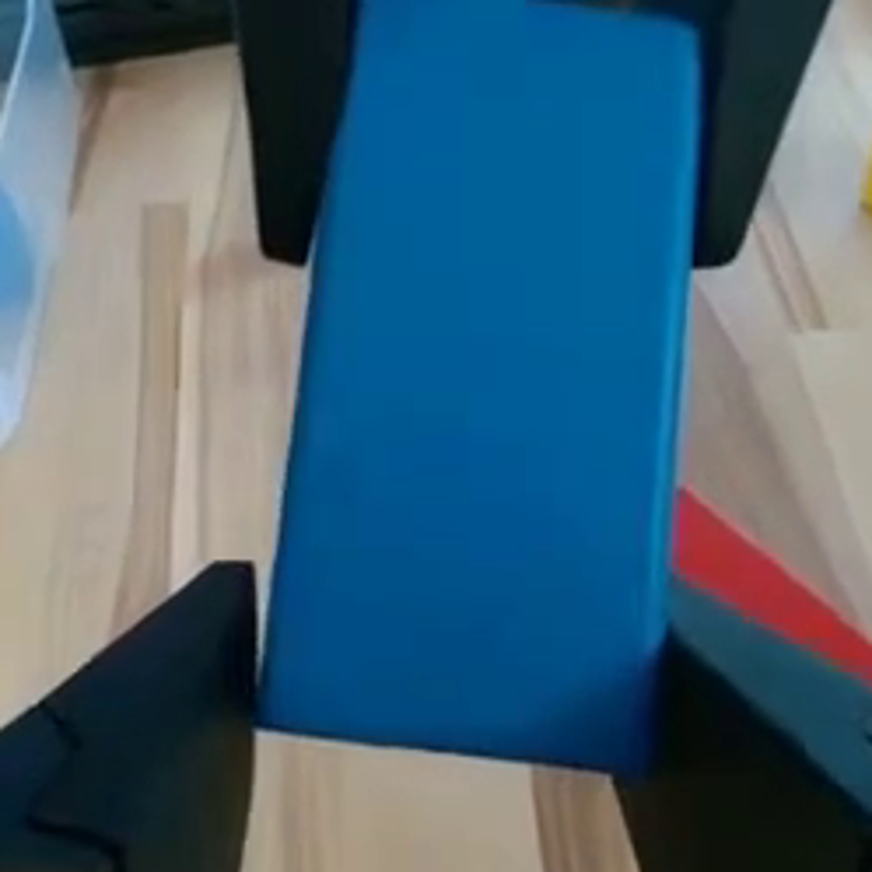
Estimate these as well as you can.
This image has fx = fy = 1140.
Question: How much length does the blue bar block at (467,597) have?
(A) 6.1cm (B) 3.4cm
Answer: A

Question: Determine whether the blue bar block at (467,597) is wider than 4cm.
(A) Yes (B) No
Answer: B

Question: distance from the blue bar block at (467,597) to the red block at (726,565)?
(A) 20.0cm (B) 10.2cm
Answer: A

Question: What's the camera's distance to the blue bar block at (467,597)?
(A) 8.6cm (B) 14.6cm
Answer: A

